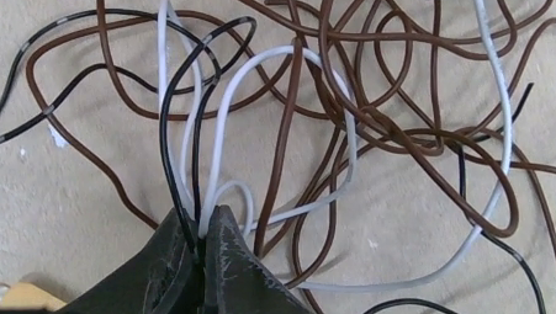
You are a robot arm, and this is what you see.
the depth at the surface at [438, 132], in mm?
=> 170 mm
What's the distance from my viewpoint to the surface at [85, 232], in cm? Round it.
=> 15 cm
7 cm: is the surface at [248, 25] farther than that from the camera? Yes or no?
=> yes
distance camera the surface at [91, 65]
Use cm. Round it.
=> 14 cm
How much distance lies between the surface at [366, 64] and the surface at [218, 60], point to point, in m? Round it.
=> 0.05 m
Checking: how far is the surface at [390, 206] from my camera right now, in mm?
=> 170 mm
